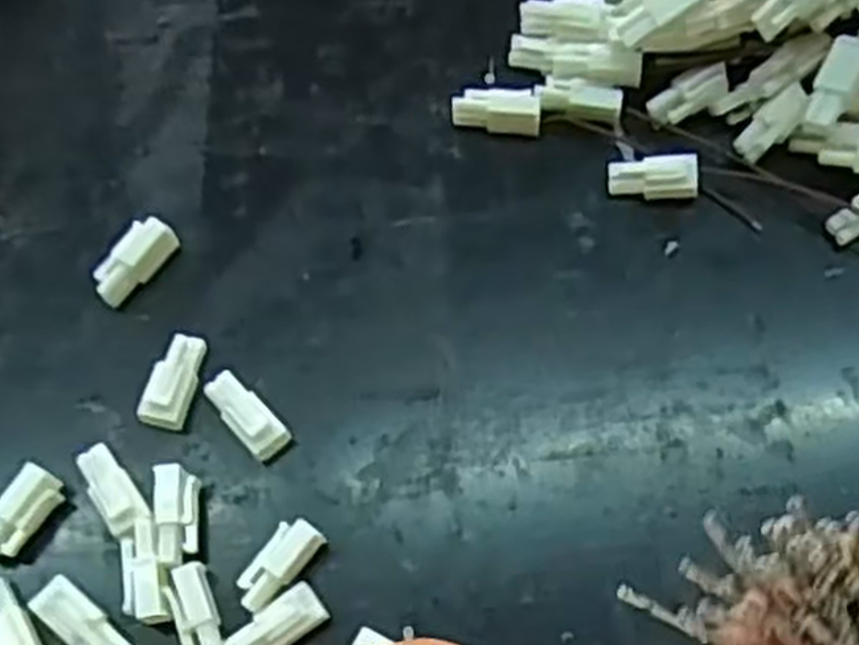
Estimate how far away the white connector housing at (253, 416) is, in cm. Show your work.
Opposite edges: (213, 378), (280, 454)
Physical size: about 2.6 cm
Size in the image = sqrt((280 - 213)^2 + (454 - 378)^2) = 101 px
Focal length: about 1050 px
Distance = focal length * physical size / size in the image = 1050 * 2.6 / 101 = 27.0 cm
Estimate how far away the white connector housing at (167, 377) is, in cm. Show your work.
Opposite edges: (190, 334), (157, 428)
Physical size: about 2.6 cm
Size in the image = sqrt((190 - 157)^2 + (428 - 334)^2) = 100 px
Distance = focal length * physical size / size in the image = 1050 * 2.6 / 100 = 27.3 cm
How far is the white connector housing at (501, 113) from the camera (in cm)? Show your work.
Opposite edges: (451, 111), (541, 113)
Physical size: about 2.6 cm
Size in the image = sqrt((541 - 451)^2 + (113 - 111)^2) = 90 px
Distance = focal length * physical size / size in the image = 1050 * 2.6 / 90 = 30.3 cm
